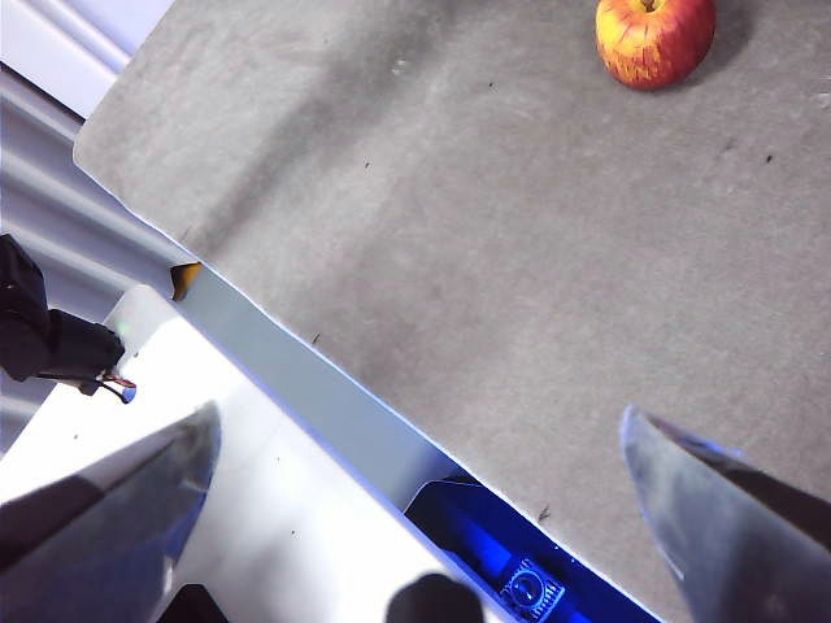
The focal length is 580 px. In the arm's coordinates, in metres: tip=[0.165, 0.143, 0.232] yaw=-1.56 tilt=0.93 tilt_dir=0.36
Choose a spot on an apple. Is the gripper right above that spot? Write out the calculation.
Apple: at (653, 42)
Going straight down, the gripper lands at: (594, 537)
Offset right in the image ≈ 0.080 m
Offset up in the image ≈ 0.268 m
Image right, in the arm's axes = (cos(yaw), sin(yaw)) = (cos(-1.56), sin(-1.56)) = (0.011, -1.000)
Image up, in the arm's axes = (-sin(yaw), cos(yaw)) = (1.000, 0.011)
Move = offset right × image right + offset up × image up = 0.080 × (0.011, -1.000) + 0.268 × (1.000, 0.011) = (0.269, -0.077) m
New position = tip + move = (0.165, 0.143) + (0.269, -0.077) = (0.434, 0.066) m
Length of the move = √(0.269² + (-0.077)²) = 0.280 m
Lined up (within 0.02 m)? 0.280 ≥ 0.02, so no
